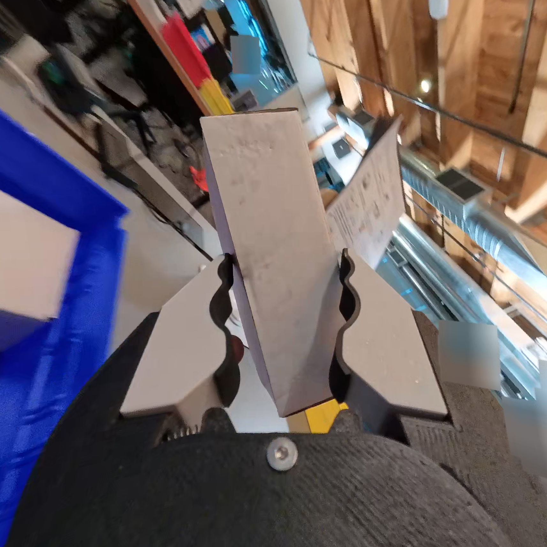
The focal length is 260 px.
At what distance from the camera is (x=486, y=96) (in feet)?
9.71

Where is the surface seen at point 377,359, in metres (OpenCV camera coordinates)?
(0.030, 0.025, 0.072)

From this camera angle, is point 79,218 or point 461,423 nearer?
point 461,423

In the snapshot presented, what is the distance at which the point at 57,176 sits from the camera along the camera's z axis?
0.798ft

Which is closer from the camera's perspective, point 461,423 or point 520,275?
point 461,423

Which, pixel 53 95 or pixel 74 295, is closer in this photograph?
pixel 74 295

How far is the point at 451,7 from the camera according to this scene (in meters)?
2.46

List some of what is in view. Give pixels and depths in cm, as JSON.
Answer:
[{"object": "white mailer box", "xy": [271, 253], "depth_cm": 13.0}, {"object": "blue bin", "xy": [94, 272], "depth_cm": 23.2}]

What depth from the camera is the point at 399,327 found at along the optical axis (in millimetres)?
82

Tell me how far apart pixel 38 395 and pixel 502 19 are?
408.8cm

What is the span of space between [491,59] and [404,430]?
13.801 ft

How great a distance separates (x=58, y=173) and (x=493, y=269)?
224.46 inches

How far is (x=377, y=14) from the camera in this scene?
413.4 cm

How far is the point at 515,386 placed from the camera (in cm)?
419.7

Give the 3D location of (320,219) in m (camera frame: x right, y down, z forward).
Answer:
(0.026, -0.029, 0.135)

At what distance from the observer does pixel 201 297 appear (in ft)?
0.32

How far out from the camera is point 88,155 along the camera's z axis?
1.447 ft

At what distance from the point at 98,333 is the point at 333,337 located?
0.546 feet
